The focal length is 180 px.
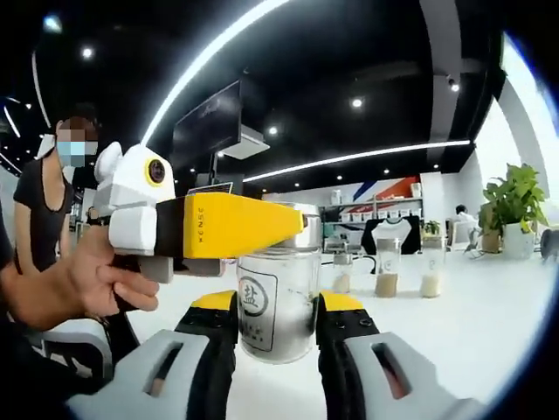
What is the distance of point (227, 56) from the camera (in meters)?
1.764

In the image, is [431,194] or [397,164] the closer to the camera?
[431,194]

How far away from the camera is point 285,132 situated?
11.888 ft

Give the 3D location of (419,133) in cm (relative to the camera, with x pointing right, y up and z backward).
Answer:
(302.9, 161.8, -282.0)

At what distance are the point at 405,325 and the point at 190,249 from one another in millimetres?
277

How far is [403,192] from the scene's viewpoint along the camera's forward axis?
4206 mm

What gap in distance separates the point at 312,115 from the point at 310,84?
752 millimetres

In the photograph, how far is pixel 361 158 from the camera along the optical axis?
14.706ft

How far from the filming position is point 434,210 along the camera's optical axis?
342.3 centimetres

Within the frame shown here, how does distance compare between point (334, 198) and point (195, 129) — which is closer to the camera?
point (195, 129)

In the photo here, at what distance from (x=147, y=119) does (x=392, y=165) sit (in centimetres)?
624.9

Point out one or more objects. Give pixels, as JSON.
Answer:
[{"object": "potted plant", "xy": [517, 199]}, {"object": "person", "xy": [39, 210]}, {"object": "clear glass seasoning bottle", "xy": [283, 337]}, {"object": "white table", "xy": [472, 324]}]

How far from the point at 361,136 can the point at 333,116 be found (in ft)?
2.952

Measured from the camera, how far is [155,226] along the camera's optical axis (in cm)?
7.1

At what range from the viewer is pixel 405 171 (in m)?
4.253

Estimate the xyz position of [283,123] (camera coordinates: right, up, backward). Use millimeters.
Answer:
(117, 1662, -3325)

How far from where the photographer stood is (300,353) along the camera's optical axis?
0.254ft

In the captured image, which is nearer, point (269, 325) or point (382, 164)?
point (269, 325)
